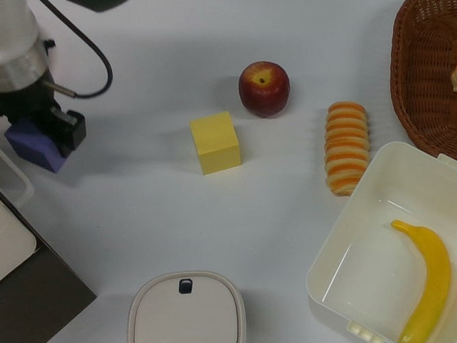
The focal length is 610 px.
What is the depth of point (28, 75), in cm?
65.0
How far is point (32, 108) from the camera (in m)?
0.704
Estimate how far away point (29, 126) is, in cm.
82.7
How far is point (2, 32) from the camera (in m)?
0.584
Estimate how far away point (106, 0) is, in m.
0.614
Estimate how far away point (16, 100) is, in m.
0.680
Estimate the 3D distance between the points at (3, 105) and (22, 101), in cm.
2.4
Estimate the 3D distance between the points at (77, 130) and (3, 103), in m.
0.096
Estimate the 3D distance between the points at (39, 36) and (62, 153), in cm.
21.1
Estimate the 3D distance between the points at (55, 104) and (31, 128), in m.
0.127
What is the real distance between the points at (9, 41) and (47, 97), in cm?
11.6
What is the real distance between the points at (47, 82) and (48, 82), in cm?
0.1
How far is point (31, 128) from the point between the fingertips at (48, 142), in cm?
3.0
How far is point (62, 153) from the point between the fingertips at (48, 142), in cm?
3.7
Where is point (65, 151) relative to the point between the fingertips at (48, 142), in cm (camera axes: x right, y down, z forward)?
3.0, 1.3, -1.8
